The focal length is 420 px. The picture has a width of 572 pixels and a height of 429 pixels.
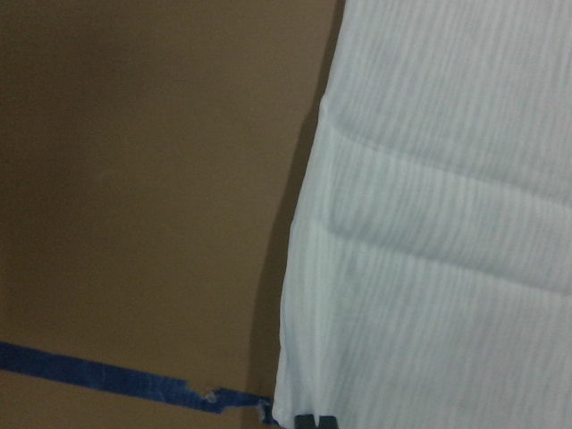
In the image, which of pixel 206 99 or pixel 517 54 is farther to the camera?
pixel 517 54

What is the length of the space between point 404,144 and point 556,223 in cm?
8.2

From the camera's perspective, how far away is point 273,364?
0.557 ft

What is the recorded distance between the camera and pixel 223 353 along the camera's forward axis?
0.17 m

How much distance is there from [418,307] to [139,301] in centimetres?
11.7

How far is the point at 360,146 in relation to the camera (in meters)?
0.18

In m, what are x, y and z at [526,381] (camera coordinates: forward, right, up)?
(0.184, 0.107, -0.073)

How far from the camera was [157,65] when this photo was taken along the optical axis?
17.5 centimetres

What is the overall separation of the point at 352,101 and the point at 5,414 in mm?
186

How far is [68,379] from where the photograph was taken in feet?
0.52

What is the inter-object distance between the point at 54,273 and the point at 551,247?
21.5 centimetres

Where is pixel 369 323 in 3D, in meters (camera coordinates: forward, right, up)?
(0.176, 0.035, -0.045)

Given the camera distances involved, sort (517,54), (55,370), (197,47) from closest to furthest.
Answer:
(55,370) → (197,47) → (517,54)

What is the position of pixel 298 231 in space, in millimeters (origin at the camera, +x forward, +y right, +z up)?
(174, 5, -6)

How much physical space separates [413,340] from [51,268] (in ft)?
0.49

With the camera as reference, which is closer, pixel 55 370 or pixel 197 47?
pixel 55 370

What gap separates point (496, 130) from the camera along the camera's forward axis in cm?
19.5

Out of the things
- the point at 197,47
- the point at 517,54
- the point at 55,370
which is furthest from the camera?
the point at 517,54

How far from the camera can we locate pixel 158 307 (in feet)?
0.54

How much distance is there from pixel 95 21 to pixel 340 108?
110mm

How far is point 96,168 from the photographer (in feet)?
0.55

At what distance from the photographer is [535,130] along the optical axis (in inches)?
7.78
